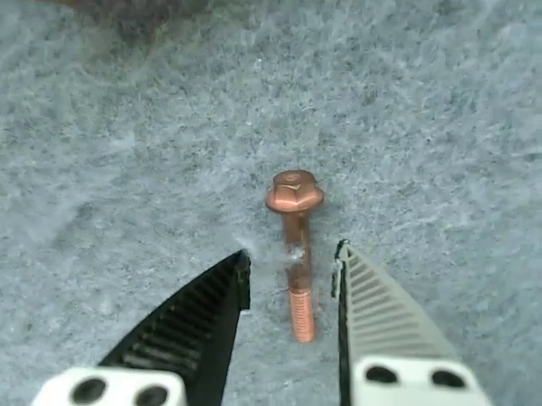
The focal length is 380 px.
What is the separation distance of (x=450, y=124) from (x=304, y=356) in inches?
4.44

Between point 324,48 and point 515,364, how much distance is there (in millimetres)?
156

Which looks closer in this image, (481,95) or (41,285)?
(481,95)

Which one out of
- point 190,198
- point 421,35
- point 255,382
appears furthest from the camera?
point 255,382

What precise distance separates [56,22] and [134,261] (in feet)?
0.29

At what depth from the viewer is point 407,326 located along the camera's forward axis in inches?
3.49

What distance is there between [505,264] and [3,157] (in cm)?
19.4

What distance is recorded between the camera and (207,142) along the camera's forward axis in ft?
0.45

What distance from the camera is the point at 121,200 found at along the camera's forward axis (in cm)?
14.6

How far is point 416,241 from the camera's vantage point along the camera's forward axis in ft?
0.48

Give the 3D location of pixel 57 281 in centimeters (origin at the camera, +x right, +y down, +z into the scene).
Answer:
(-8.9, 3.3, 16.0)

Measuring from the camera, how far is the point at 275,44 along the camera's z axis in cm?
12.4

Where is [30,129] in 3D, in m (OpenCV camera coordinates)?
(-0.086, -0.026, 0.137)

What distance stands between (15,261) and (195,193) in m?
0.08

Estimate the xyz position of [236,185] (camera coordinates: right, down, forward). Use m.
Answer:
(-0.013, -0.006, 0.141)

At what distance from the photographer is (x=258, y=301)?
16.0 centimetres

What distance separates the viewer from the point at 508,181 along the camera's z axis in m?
0.14

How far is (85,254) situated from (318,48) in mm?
119

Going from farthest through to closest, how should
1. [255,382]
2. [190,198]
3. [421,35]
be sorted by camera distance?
[255,382] → [190,198] → [421,35]

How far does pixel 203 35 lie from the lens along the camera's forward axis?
12.4cm

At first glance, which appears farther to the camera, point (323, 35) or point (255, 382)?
point (255, 382)

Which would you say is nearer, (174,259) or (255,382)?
(174,259)

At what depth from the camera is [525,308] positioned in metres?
0.16
